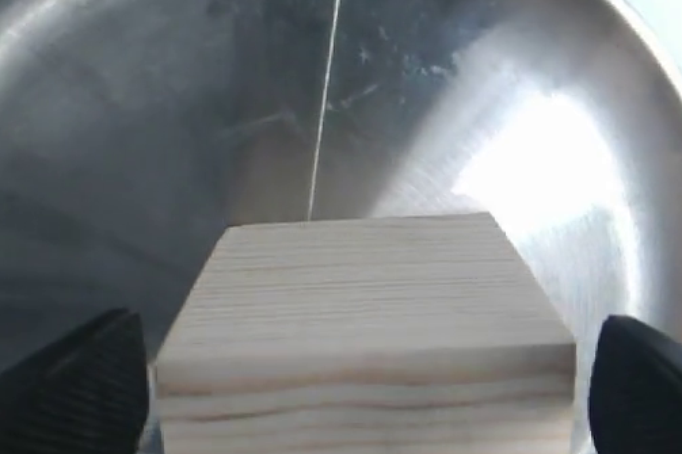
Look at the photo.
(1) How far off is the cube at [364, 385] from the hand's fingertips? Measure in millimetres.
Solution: 12 millimetres.
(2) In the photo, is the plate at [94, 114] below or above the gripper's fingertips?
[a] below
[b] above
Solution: b
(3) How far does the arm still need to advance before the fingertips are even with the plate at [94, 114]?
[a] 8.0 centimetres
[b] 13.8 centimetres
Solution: a
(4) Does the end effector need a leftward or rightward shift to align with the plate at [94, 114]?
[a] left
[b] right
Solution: a
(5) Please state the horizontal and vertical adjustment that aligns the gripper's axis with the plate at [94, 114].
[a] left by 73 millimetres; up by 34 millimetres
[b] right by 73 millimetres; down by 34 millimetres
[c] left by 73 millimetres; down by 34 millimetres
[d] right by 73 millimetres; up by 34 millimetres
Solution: a
